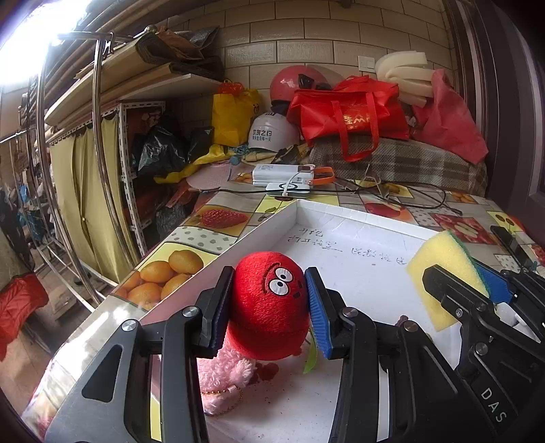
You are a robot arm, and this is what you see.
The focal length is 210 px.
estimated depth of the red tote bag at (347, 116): 561 millimetres.
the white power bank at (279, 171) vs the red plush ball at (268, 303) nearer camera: The red plush ball.
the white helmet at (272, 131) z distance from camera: 735 millimetres.
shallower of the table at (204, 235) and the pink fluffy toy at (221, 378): The pink fluffy toy.
